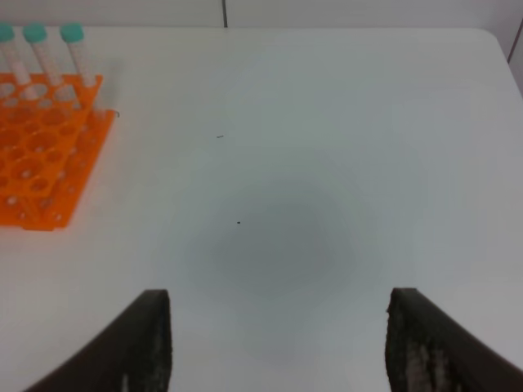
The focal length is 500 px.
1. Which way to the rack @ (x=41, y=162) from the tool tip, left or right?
left
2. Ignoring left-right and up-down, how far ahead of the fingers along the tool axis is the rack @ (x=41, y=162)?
about 0.322 metres
